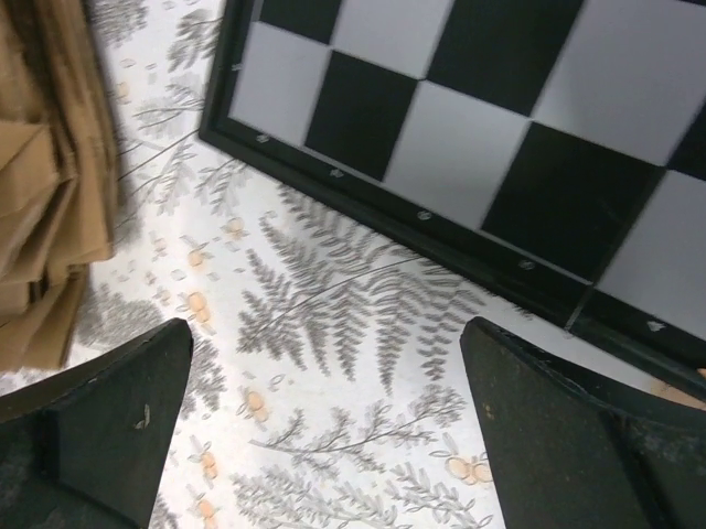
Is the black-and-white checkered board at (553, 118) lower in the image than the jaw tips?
no
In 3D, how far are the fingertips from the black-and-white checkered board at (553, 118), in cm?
8.9
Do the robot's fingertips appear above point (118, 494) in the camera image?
yes
